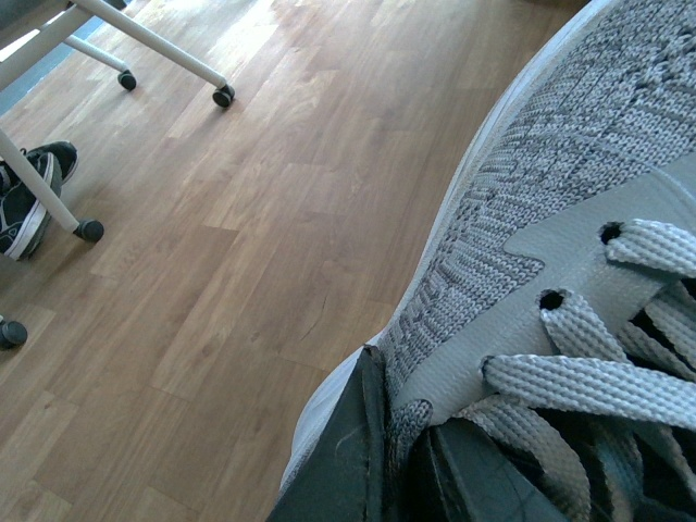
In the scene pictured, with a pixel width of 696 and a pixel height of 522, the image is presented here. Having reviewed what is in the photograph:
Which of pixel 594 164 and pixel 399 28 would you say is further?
pixel 399 28

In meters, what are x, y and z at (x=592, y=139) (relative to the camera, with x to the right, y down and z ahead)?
(0.044, -0.023, 0.078)

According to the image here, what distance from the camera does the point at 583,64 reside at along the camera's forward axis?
0.290 feet

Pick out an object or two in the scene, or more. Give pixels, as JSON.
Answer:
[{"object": "black-and-white shoe", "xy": [26, 197]}]

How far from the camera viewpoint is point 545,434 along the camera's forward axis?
0.07m

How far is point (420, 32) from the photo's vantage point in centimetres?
102.9

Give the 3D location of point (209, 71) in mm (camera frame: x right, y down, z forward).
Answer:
(-342, -481, 1061)

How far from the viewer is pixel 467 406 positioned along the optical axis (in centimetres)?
7.2

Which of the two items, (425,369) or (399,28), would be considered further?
(399,28)

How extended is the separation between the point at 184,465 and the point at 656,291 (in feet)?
2.21

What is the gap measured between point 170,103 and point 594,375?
1.39 metres

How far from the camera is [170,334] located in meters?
0.76

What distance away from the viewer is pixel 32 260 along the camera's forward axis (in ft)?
3.38

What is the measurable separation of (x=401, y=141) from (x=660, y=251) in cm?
80.1

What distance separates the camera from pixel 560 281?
0.229 ft

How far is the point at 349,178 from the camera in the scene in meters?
0.82

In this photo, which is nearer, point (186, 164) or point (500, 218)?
point (500, 218)

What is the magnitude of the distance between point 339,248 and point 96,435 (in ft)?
1.64
